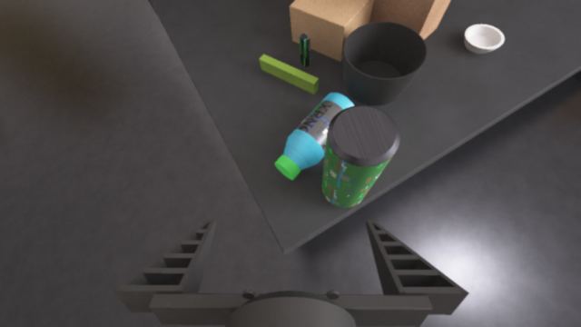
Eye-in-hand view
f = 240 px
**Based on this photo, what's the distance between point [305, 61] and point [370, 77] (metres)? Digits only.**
0.126

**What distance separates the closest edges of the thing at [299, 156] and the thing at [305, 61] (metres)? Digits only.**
0.089

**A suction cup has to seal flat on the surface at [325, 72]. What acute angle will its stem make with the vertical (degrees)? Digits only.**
0

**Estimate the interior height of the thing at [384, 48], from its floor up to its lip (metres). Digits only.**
0.058

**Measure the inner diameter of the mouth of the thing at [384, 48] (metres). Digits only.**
0.100

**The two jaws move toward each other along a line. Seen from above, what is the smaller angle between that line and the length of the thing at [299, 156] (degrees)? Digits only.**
50

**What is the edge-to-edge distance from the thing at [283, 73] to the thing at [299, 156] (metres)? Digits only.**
0.034

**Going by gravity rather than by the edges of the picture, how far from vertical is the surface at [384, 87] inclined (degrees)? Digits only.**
5

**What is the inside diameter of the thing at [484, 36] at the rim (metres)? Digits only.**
0.046

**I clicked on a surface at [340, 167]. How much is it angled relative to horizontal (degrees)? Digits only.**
90

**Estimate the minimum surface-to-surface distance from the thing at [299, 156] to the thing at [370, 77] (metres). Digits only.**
0.032

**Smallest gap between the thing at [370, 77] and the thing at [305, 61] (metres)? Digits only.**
0.053

